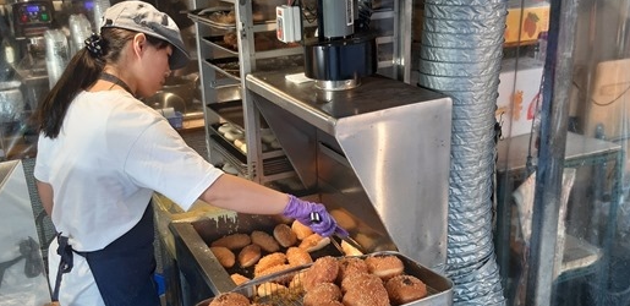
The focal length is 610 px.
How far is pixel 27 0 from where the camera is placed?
133 inches

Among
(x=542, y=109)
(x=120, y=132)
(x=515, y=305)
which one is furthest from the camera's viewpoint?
(x=515, y=305)

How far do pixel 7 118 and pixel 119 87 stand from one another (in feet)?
6.52

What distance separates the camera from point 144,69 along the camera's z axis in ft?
5.83

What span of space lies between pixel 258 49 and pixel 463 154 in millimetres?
794

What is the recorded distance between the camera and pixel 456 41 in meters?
1.74

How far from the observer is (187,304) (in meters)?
2.11

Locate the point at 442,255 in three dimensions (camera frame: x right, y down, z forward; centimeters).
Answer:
(39, 31, 184)

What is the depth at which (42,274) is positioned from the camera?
171 centimetres

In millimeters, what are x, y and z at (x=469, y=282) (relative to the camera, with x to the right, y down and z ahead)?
(481, 403, 1898)

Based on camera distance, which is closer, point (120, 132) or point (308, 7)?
point (120, 132)

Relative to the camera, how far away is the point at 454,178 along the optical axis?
1.82 m

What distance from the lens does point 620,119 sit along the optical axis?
206cm

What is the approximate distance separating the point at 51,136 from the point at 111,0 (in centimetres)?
223

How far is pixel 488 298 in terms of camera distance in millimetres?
1924

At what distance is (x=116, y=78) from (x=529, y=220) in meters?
1.53

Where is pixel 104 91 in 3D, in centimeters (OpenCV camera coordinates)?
(-58, -17, 166)

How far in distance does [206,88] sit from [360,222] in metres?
1.05

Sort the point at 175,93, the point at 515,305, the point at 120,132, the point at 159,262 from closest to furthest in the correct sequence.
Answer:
1. the point at 120,132
2. the point at 515,305
3. the point at 159,262
4. the point at 175,93

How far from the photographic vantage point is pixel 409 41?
2.12 meters

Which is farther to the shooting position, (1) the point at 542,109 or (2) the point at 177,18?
(2) the point at 177,18

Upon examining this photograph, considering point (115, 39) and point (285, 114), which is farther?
point (285, 114)

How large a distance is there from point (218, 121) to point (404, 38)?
38.6 inches
